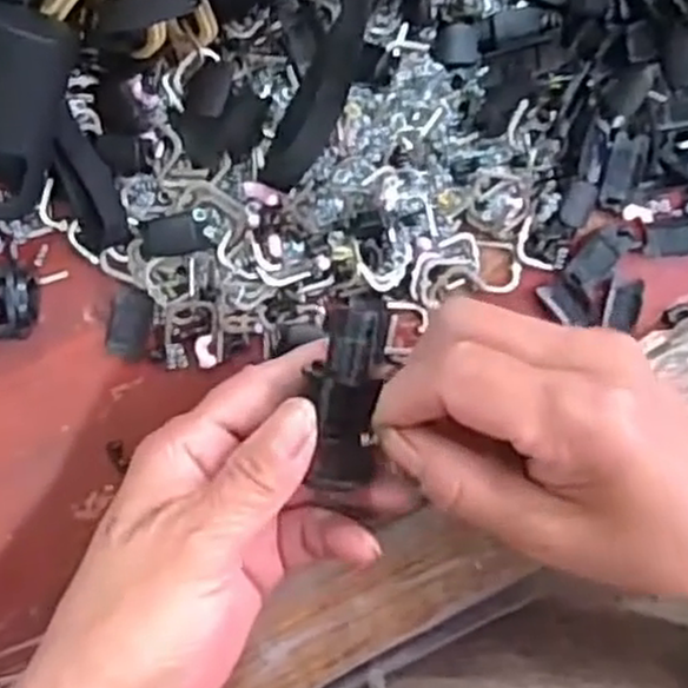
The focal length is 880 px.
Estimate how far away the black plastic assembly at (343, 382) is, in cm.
26.3
